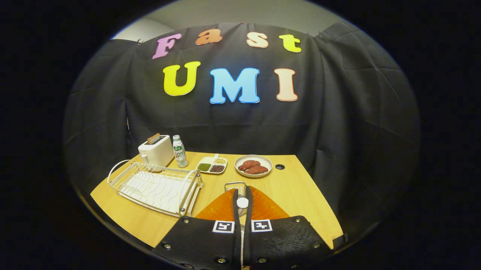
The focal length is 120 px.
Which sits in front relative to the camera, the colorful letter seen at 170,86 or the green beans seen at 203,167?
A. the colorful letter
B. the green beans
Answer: B. the green beans
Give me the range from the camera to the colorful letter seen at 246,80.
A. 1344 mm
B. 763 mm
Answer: B. 763 mm
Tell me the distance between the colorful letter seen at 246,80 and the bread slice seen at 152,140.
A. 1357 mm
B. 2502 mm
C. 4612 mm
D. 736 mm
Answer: D. 736 mm
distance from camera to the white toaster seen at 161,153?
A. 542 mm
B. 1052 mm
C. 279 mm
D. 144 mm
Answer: A. 542 mm
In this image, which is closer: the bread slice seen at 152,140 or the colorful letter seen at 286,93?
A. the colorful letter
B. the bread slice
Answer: B. the bread slice
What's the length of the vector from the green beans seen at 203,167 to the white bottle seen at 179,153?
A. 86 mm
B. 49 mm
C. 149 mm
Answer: C. 149 mm
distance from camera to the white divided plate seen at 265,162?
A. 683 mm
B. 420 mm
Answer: A. 683 mm
